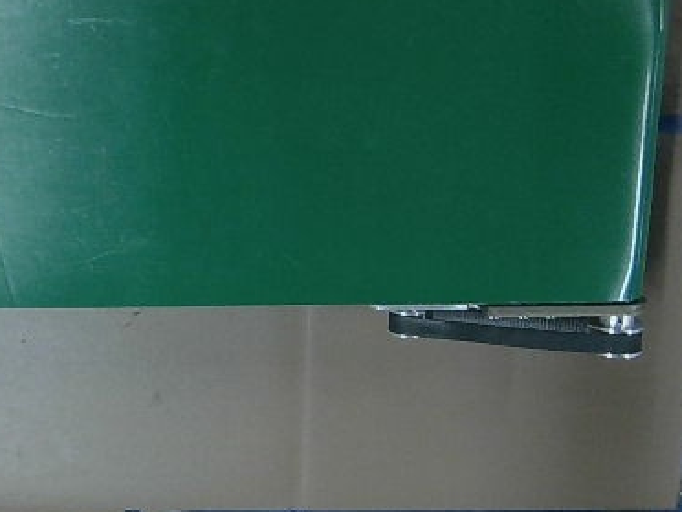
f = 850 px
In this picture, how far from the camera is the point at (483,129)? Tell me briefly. The point at (483,129) sits 15.5 in from the camera.
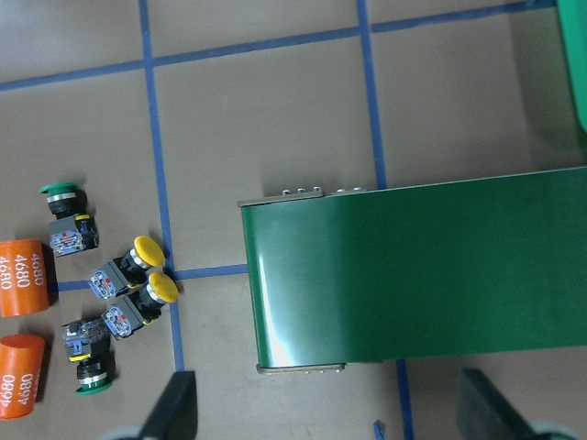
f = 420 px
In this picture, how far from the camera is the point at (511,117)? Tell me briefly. The point at (511,117) sits 16.9 in from the camera.
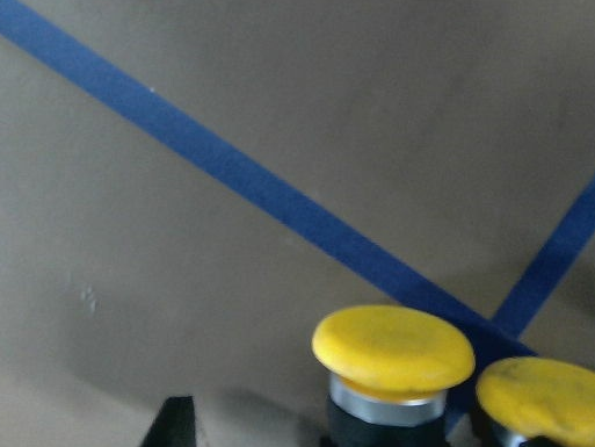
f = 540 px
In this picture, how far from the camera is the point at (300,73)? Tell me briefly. The point at (300,73) sits 5.6 in from the camera.
